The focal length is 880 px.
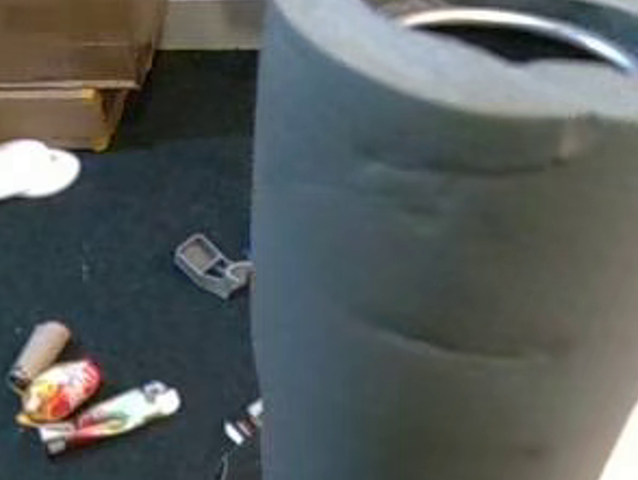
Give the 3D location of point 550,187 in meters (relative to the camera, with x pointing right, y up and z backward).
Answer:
(0.014, 0.003, -0.053)

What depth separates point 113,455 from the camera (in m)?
0.97

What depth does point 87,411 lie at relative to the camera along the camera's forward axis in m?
0.99

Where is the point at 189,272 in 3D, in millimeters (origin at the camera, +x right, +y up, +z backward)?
(-172, -45, -1163)

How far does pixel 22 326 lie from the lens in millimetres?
1108

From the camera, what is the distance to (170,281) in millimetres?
1165

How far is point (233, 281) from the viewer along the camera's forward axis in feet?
3.74

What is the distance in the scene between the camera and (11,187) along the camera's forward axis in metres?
1.30

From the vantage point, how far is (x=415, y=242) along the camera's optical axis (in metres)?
0.06

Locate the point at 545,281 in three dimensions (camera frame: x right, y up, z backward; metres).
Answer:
(0.014, -0.003, -0.056)

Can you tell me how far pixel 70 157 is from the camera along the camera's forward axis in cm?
134.8

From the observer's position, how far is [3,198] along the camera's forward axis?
129.1cm
